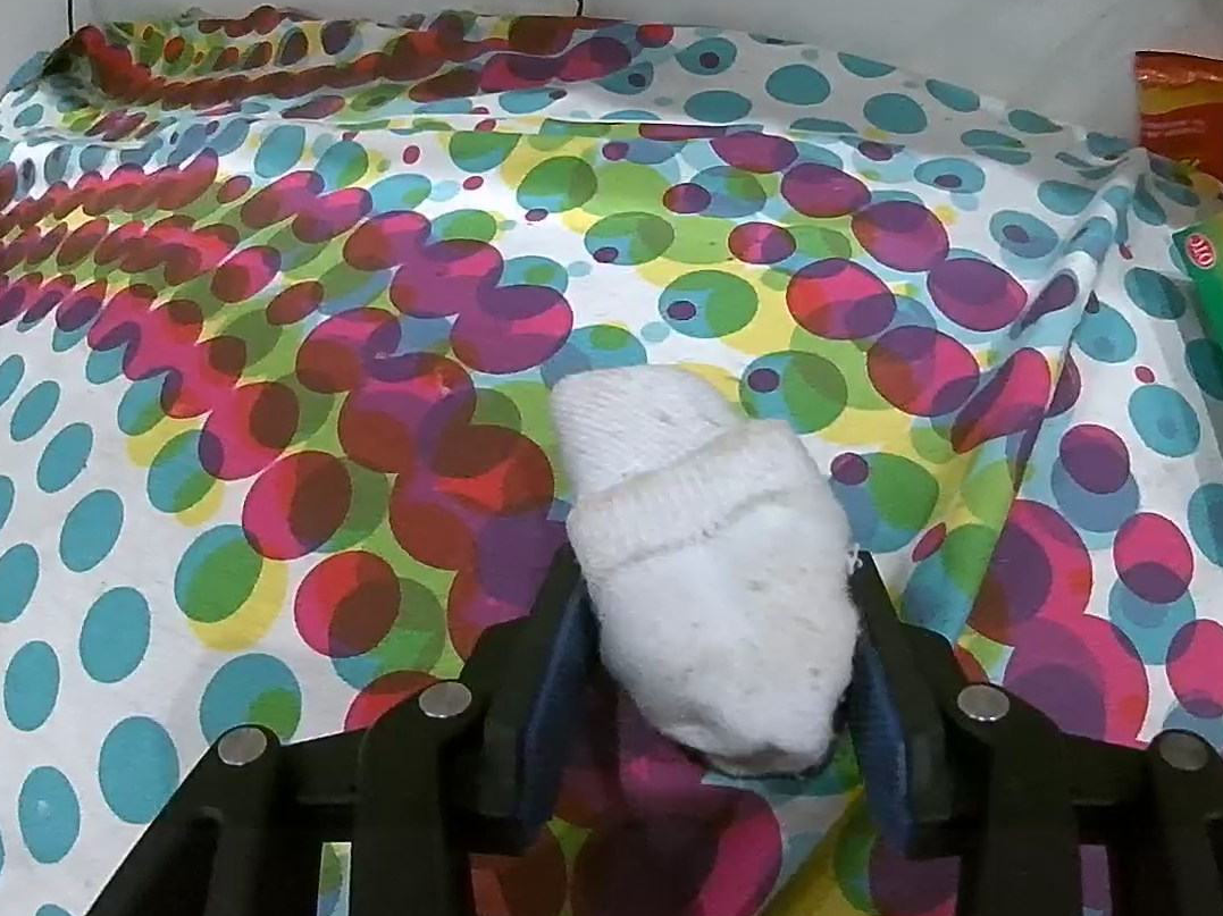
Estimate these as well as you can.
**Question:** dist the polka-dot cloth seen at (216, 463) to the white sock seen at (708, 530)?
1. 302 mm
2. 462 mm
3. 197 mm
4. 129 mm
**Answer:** 4

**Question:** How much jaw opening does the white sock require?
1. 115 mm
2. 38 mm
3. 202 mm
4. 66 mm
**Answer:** 2

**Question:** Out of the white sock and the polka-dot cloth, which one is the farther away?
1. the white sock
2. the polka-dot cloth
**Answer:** 2

